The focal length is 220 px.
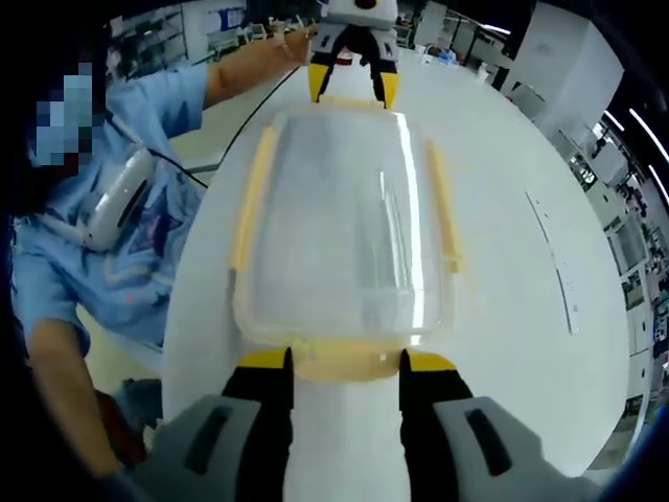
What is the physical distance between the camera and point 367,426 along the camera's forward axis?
14.9cm

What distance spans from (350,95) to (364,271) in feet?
1.471

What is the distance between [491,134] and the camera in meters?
0.441

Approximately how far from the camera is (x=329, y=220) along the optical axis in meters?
0.187

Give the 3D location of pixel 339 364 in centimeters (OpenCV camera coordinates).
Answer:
(-0.5, 6.3, 11.4)

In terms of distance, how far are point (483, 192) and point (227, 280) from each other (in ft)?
1.257

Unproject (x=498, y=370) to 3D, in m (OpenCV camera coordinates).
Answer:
(0.170, 0.132, 0.179)

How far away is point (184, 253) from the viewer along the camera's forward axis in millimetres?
201

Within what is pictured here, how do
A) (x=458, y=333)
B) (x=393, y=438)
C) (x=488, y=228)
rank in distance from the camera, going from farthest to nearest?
1. (x=488, y=228)
2. (x=458, y=333)
3. (x=393, y=438)

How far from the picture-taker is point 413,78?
1.880 feet

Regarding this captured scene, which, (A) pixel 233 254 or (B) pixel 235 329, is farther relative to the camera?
(A) pixel 233 254

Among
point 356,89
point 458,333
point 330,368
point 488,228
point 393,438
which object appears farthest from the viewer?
point 356,89

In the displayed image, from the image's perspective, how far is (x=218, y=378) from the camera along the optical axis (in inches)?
5.96

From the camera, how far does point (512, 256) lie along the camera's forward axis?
0.252 metres

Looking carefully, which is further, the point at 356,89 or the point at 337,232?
the point at 356,89

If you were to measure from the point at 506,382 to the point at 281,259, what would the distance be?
277 millimetres

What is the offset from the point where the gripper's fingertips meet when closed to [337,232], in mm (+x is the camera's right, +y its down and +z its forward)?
(-20, -73, 57)

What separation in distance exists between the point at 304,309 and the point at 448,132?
45.4 cm

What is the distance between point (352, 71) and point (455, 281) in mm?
699

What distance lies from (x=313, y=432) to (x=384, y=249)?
0.575ft

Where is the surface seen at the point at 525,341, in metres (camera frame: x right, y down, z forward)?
(0.227, 0.112, 0.195)

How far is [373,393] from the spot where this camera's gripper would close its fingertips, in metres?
0.078

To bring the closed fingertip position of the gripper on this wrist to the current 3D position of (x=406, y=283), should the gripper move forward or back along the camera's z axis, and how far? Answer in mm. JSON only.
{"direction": "forward", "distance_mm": 54}

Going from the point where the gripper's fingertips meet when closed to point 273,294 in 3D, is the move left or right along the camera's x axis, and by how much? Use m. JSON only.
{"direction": "left", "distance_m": 0.069}

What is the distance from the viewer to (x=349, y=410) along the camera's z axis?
155 mm

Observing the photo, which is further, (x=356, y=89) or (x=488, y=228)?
(x=356, y=89)

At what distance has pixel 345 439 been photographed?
14.1cm
